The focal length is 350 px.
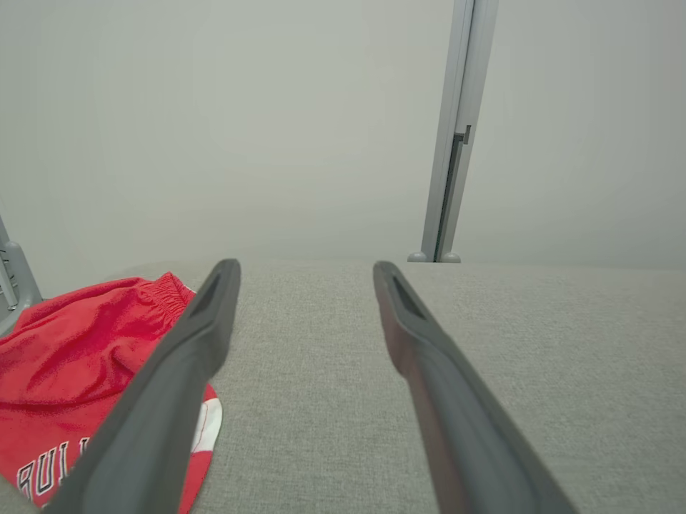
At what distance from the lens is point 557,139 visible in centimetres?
65.0

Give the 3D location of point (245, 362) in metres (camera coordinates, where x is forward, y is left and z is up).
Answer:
(0.289, 0.081, -0.088)

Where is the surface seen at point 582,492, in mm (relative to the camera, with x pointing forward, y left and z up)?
(208, -138, -136)

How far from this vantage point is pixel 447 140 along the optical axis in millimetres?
656

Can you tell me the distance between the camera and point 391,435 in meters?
0.24

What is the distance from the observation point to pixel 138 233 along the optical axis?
0.75 meters

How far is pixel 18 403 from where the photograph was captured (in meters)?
0.21

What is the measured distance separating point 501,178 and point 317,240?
14.98 inches

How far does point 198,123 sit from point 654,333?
718 mm

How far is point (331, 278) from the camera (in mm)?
431

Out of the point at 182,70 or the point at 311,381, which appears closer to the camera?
the point at 311,381

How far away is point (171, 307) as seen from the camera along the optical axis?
0.948 feet

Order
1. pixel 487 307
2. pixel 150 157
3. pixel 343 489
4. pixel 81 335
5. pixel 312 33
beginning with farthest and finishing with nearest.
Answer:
pixel 150 157 → pixel 312 33 → pixel 487 307 → pixel 81 335 → pixel 343 489

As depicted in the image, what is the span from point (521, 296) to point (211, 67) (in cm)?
60.9

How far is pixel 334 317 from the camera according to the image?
1.136 feet

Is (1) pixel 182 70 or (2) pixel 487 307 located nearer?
(2) pixel 487 307

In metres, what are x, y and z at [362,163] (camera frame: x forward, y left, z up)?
(0.675, -0.037, 0.180)

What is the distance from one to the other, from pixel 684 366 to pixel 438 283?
21.5 cm

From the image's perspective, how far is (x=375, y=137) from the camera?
65.2 cm

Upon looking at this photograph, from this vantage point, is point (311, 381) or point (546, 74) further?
point (546, 74)

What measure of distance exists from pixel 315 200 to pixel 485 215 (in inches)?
13.54

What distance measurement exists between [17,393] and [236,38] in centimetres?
59.6

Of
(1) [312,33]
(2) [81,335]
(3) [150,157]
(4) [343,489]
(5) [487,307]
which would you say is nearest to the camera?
(4) [343,489]
